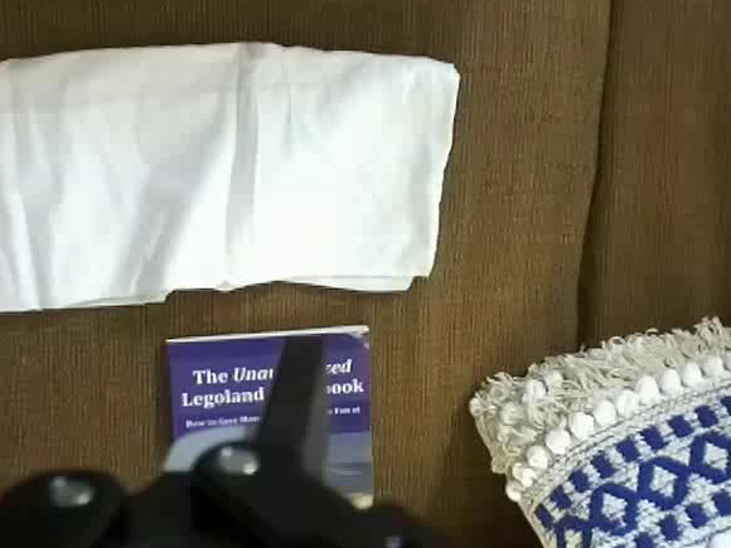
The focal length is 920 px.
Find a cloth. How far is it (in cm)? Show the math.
Location: (86, 178)
Edges: (114, 49), (131, 304)
Apparent span = sqrt((131 - 114)**2 + (304 - 49)**2) = 256 px
True span ~ 18.5 cm
Depth = focal length * true span / apparent span = 920 * 18.5 / 256 = 66.5 cm
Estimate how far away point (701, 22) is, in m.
0.742
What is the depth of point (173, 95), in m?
0.659
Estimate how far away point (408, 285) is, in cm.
73.5
